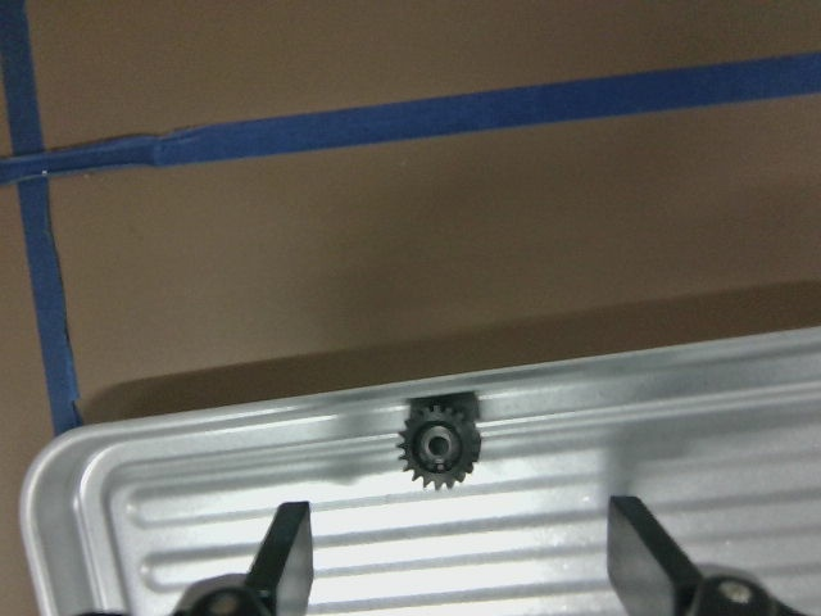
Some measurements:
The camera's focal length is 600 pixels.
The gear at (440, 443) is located 23 mm from the end effector's fingertips.
